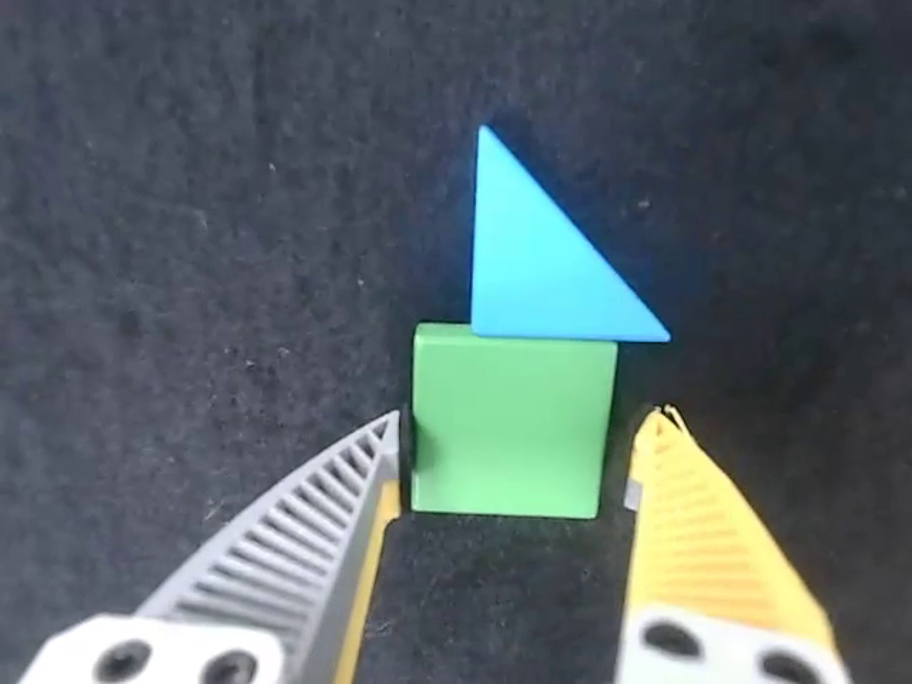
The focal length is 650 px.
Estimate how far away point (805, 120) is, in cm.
10.5
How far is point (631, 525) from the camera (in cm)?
13.0
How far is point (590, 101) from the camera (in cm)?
10.5
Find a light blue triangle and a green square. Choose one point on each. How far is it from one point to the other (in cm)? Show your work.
Light blue triangle: pixel (536, 255), depth ≈ 10.8 cm
Green square: pixel (512, 416), depth ≈ 11.7 cm
Difference across the image ≈ 2.8 cm
Depth difference = 11.7 − 10.8 = 0.9 cm
Straight-line distance = √(difference across the image² + depth difference²) = √(2.8² + 0.9²) = 2.9 cm
